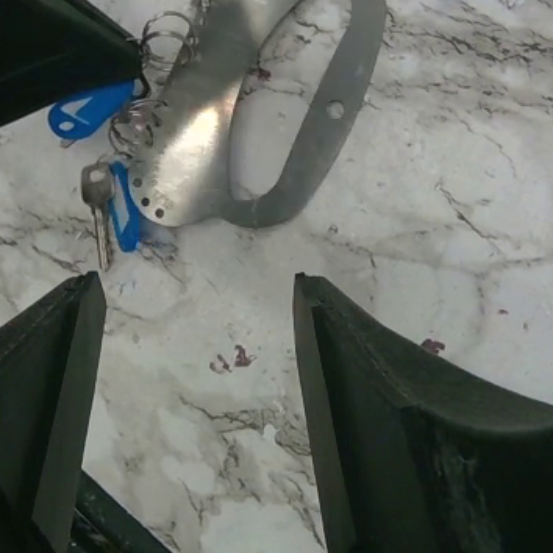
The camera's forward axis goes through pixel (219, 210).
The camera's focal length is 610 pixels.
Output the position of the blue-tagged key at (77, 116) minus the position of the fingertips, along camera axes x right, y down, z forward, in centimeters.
[-6.0, -6.3, 13.4]
